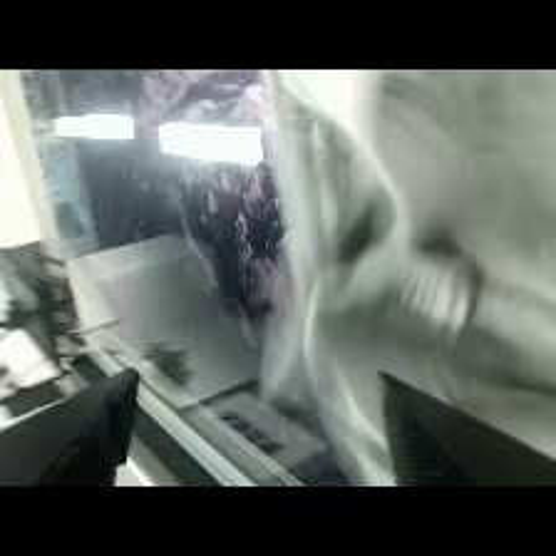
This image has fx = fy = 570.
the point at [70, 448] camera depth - 13.9 cm
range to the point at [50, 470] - 13.0 cm
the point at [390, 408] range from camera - 17.9 cm
